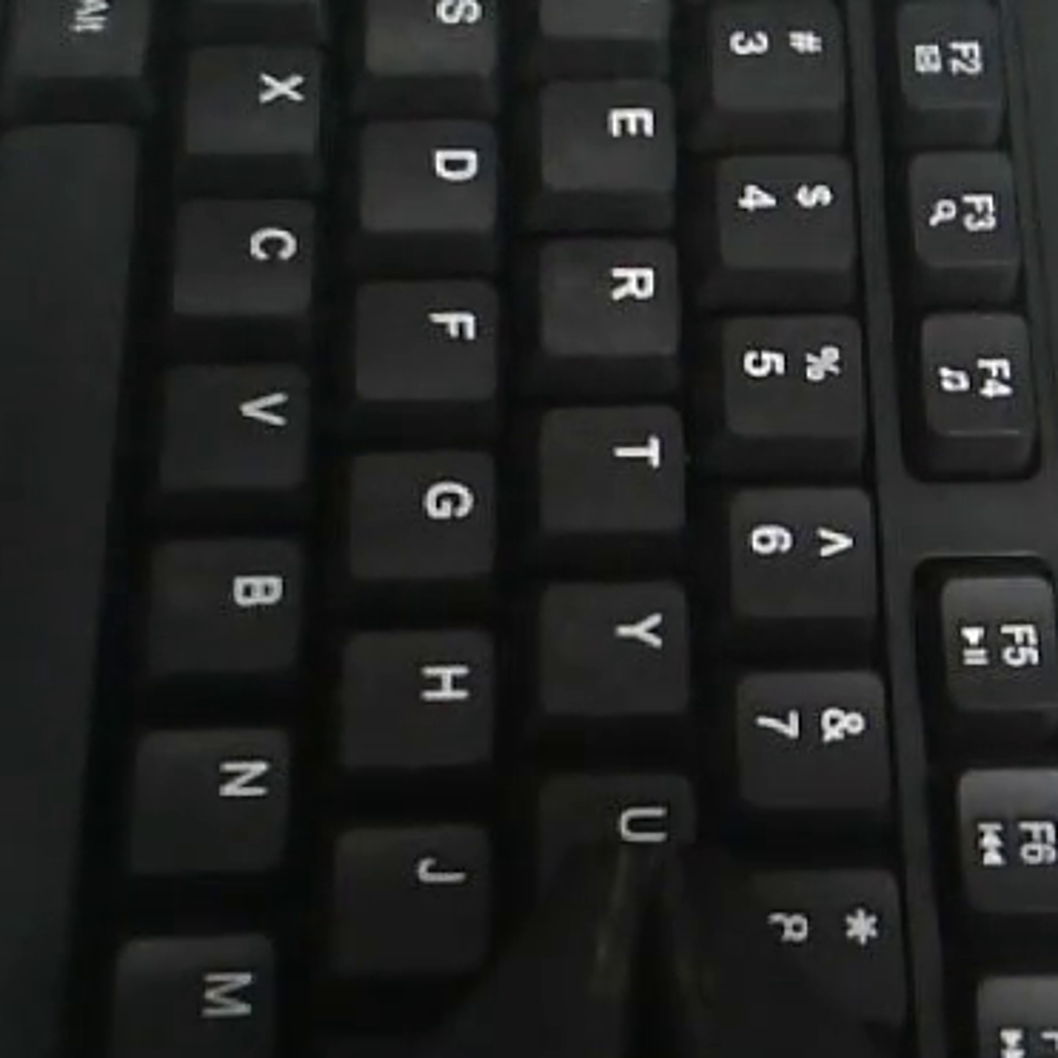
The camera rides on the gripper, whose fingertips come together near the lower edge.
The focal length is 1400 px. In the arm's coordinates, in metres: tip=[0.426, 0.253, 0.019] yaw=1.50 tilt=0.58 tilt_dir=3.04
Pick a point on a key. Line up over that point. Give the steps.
Key: pixel (195, 996)
Where the gripper would land: (643, 1015)
Error right in the picture ≈ -0.040 m
Error up in the picture ≈ 0.001 m
Picture right, in the arm's axes = (cos(yaw), sin(yaw)) = (cos(1.50), sin(1.50)) = (0.071, 0.997)
Picture up, in the arm's axes = (-sin(yaw), cos(yaw)) = (-0.997, 0.071)
Move = error right · picture right + error up · picture up = -0.040 · (0.071, 0.997) + 0.001 · (-0.997, 0.071) = (-0.004, -0.040) m
New position = tip + move = (0.426, 0.253) + (-0.004, -0.040) = (0.422, 0.213) m
Distance to move = √((-0.004)² + (-0.040)²) = 0.040 m
Already lined up (within 0.02 m)? 0.040 ≥ 0.02, so no
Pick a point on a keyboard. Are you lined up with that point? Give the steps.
Keyboard: pixel (392, 454)
Where the gripper would land: (643, 1015)
Error right in the picture ≈ -0.026 m
Error up in the picture ≈ 0.054 m
Picture right, in the arm's axes = (cos(yaw), sin(yaw)) = (cos(1.50), sin(1.50)) = (0.071, 0.997)
Picture up, in the arm's axes = (-sin(yaw), cos(yaw)) = (-0.997, 0.071)
Move = error right · picture right + error up · picture up = -0.026 · (0.071, 0.997) + 0.054 · (-0.997, 0.071) = (-0.056, -0.022) m
New position = tip + move = (0.426, 0.253) + (-0.056, -0.022) = (0.370, 0.231) m
Distance to move = √((-0.056)² + (-0.022)²) = 0.060 m
Lined up (within 0.02 m)? 0.060 ≥ 0.02, so no
